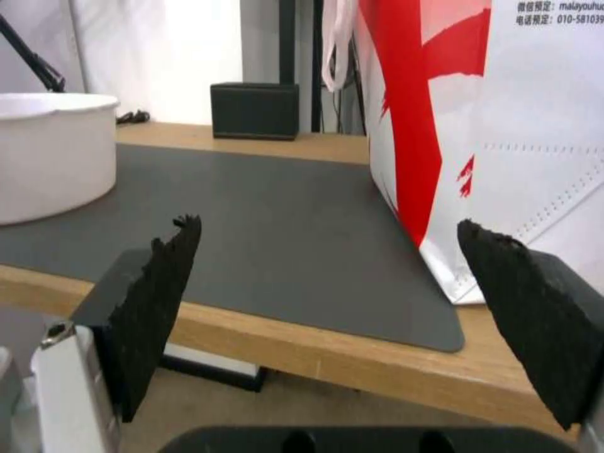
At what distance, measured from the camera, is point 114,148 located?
0.415 metres

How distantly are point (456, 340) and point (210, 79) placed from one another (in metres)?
0.852

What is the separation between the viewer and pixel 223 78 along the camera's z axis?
0.870 m

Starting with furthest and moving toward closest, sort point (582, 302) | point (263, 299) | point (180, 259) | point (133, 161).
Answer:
point (133, 161) > point (263, 299) > point (180, 259) > point (582, 302)

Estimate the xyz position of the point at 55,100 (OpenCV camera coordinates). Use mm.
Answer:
(-393, -154, 480)

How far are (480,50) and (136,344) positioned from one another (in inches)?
9.07

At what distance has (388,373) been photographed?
0.698 feet

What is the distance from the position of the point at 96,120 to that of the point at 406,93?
13.76 inches

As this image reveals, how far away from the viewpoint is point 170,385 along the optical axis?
126.5 centimetres

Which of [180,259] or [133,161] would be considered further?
[133,161]

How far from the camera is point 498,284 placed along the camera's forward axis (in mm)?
100

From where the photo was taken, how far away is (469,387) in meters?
0.200

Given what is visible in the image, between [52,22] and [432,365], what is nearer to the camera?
[432,365]

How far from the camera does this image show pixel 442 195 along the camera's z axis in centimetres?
23.7

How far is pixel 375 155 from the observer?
0.340 metres

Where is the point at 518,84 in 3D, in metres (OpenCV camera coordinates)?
(0.140, -0.072, 0.202)

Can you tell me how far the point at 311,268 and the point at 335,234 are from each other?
6.7 cm

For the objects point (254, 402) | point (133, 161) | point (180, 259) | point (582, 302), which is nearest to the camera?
point (582, 302)

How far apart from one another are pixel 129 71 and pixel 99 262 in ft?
2.669

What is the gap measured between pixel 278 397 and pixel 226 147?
2.759ft

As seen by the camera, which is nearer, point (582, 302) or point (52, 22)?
point (582, 302)

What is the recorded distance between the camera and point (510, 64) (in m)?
0.200

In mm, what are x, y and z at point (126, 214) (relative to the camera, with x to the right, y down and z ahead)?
(-227, -15, 389)
